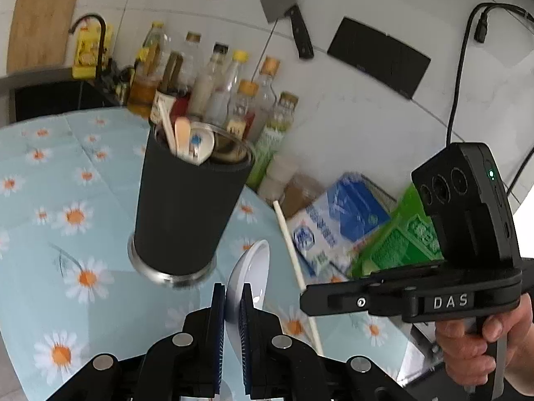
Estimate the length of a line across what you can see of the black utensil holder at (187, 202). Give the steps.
Physical size ≈ 9.7 cm
Edges: (138, 195), (231, 212)
Size in the image = √((231 - 138)² + (212 - 195)²) = 95 px
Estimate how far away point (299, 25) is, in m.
0.356
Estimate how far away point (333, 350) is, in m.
0.298
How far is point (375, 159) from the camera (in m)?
0.382
